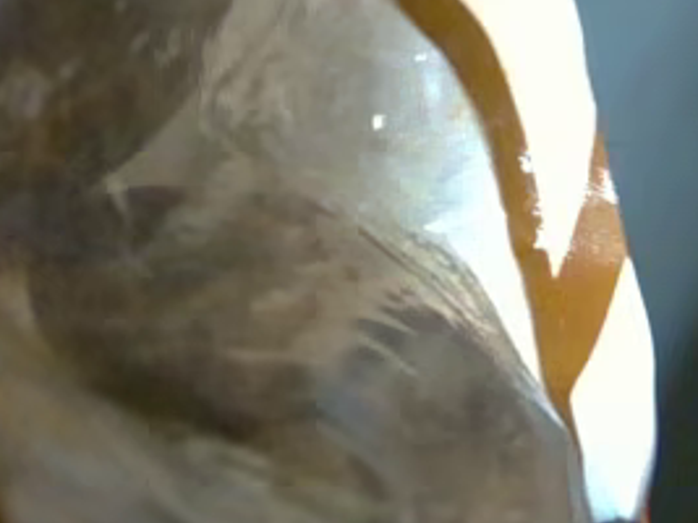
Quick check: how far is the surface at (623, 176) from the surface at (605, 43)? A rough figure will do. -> 3 cm.
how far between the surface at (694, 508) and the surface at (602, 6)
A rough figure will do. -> 13 cm.
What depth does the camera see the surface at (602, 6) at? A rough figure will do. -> 22 cm.
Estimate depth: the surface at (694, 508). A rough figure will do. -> 21 cm.
